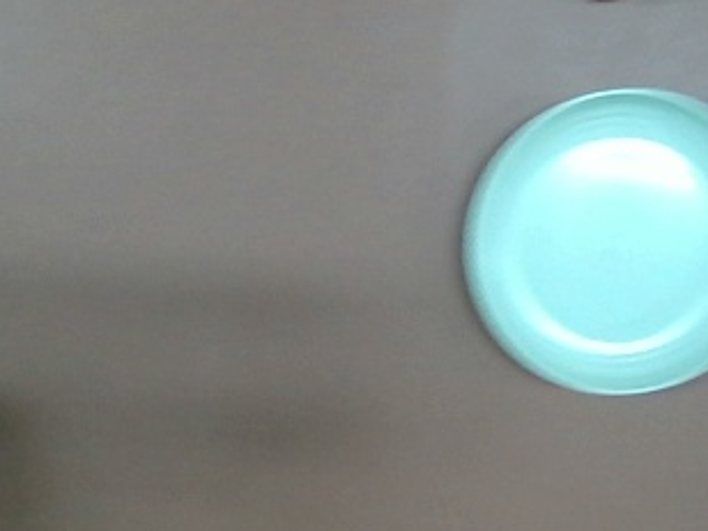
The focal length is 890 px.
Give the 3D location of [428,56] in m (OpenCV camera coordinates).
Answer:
(0.050, -0.136, 0.587)

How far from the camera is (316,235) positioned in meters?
0.608

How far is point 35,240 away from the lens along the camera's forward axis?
63.2 centimetres

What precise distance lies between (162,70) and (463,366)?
28.4cm

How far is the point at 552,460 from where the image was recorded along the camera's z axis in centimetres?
60.4

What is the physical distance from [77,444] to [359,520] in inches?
8.30

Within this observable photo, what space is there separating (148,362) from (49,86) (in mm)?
198

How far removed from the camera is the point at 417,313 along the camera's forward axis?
23.83 inches

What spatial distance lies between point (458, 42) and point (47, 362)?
361mm

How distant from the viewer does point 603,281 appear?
576mm

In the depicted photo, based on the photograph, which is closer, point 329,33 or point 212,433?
point 329,33

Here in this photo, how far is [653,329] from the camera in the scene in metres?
0.576

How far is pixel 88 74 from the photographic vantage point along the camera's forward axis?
0.615 meters

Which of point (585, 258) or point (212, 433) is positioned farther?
point (212, 433)

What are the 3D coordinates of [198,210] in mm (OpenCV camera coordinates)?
(-105, -37, 616)

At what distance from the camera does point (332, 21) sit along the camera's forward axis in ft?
1.943

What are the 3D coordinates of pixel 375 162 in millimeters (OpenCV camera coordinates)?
(15, -68, 598)

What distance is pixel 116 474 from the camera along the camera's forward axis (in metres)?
0.643

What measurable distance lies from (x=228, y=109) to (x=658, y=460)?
0.380 m

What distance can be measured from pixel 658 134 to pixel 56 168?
403 millimetres

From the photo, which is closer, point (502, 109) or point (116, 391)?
point (502, 109)
